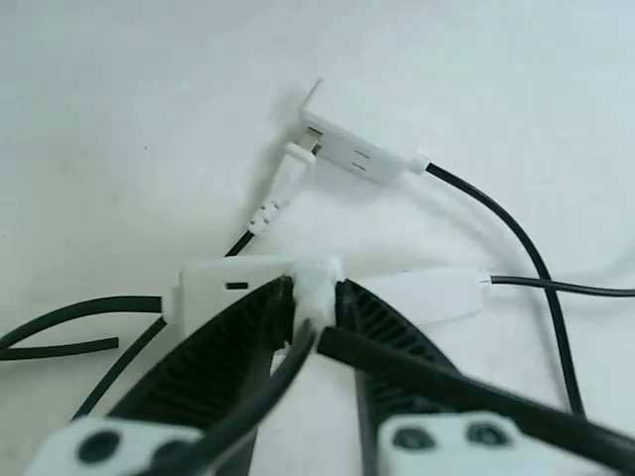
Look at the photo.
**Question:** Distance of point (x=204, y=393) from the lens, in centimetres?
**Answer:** 9.0 centimetres

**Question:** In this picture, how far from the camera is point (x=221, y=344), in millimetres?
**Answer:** 104 millimetres

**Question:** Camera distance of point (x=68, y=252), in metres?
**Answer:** 0.191 metres

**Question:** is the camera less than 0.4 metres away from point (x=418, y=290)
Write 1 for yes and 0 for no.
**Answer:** 1

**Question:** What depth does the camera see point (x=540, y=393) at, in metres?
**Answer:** 0.183 metres

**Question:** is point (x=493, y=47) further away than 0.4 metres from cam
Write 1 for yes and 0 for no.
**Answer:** 0

